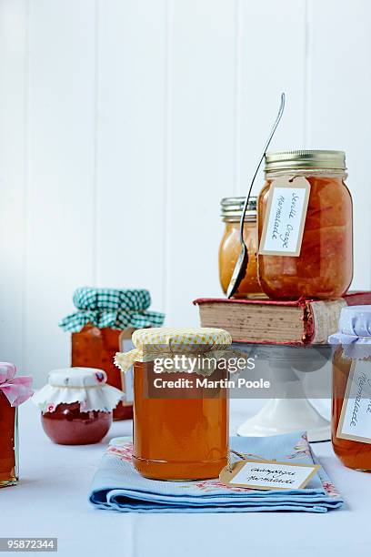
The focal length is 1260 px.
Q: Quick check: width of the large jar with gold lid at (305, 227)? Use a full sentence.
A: The breadth of the large jar with gold lid at (305, 227) is about 0.089m.
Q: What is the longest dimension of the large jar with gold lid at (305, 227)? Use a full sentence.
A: Along its longest axis, the large jar with gold lid at (305, 227) measures 0.140m.
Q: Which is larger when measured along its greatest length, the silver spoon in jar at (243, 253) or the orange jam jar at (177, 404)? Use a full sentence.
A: In the comparison of the silver spoon in jar at (243, 253) and the orange jam jar at (177, 404), the larger is the silver spoon in jar.
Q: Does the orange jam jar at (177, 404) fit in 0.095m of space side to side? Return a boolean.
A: True
